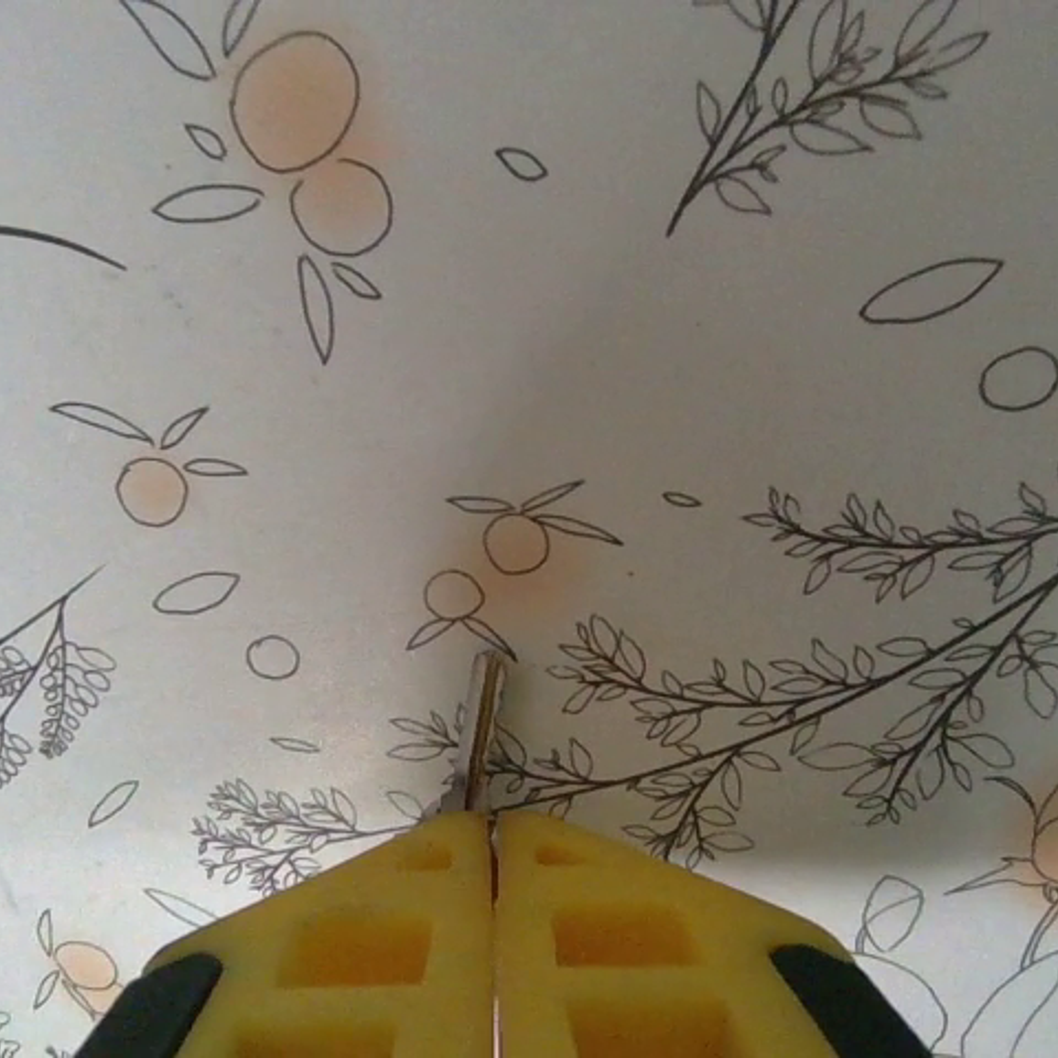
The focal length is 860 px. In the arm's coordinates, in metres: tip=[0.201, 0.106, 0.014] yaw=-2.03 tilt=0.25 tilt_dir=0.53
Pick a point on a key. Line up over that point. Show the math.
Key: pixel (483, 732)
Where the gripper would land: (504, 821)
Error right in the image ≈ -0.001 m
Error up in the image ≈ 0.012 m
Image right, in the arm's axes = (cos(yaw), sin(yaw)) = (cos(-2.03), sin(-2.03)) = (-0.443, -0.896)
Image up, in the arm's axes = (-sin(yaw), cos(yaw)) = (0.896, -0.443)
Move = error right · image right + error up · image up = -0.001 · (-0.443, -0.896) + 0.012 · (0.896, -0.443) = (0.011, -0.004) m
New position = tip + move = (0.201, 0.106) + (0.011, -0.004) = (0.212, 0.102) m
Distance to move = √(0.011² + (-0.004)²) = 0.012 m
Already lined up (within 0.02 m)? 0.012 < 0.02, so yes
